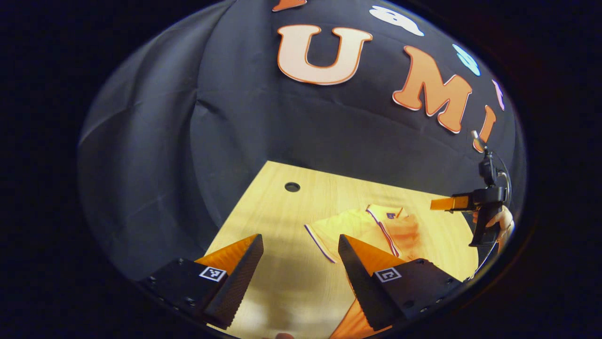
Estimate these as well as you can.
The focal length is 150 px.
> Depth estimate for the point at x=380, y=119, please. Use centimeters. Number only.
44.2
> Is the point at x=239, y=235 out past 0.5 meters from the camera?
nope
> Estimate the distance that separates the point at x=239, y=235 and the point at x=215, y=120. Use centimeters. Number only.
46.3
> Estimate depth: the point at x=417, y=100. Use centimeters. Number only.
34.2
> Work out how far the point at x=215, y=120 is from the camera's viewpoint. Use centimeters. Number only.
47.1
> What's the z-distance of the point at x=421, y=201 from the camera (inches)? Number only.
20.5
